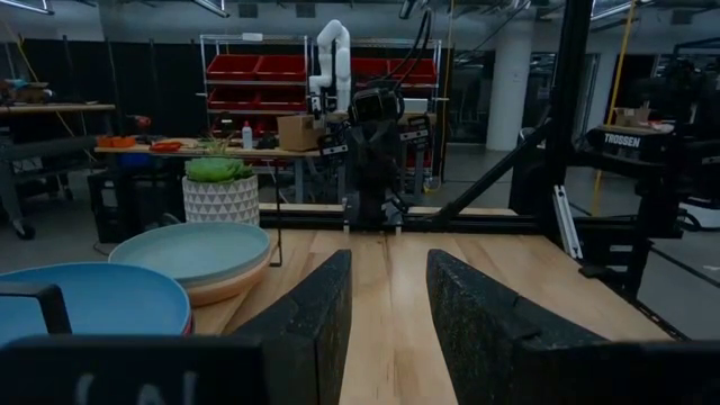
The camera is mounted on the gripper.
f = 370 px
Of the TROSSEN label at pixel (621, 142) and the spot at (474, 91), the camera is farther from the spot at (474, 91).
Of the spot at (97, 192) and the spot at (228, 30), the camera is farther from the spot at (228, 30).
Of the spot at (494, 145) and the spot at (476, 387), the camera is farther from the spot at (494, 145).
